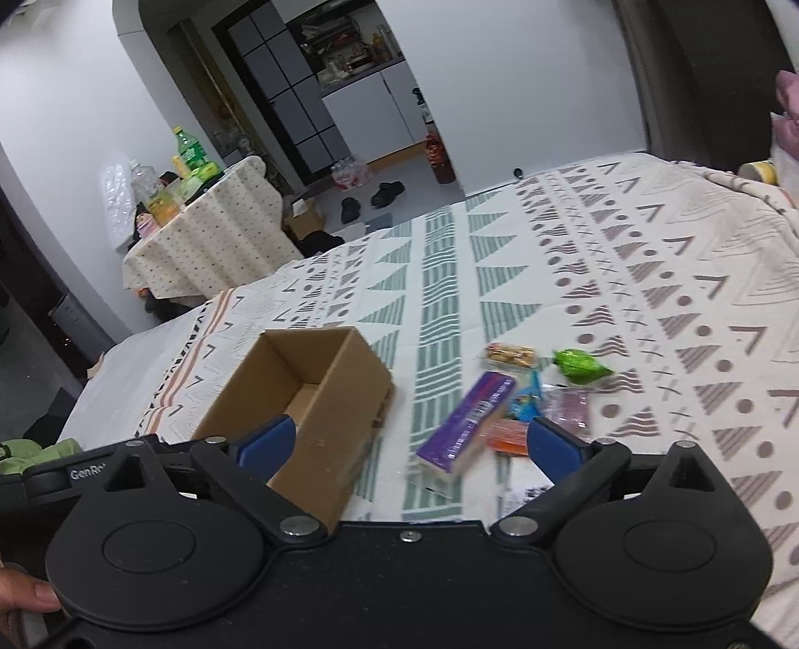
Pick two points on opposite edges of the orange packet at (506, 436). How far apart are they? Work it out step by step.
Actual size ≈ 2.9 cm
Endpoints: (505, 454), (509, 418)
Size in pixels = √((509 − 505)² + (454 − 418)²) = 36 px
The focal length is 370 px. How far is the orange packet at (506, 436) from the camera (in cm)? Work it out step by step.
Depth = focal length × actual size / size in pixels = 370 × 2.9 / 36 = 29.8 cm
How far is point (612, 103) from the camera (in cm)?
120.1
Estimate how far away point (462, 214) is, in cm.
64.9
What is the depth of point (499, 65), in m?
1.18
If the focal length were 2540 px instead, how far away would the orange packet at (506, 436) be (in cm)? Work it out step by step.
Depth = focal length × actual size / size in pixels = 2540 × 2.9 / 36 = 204.6 cm
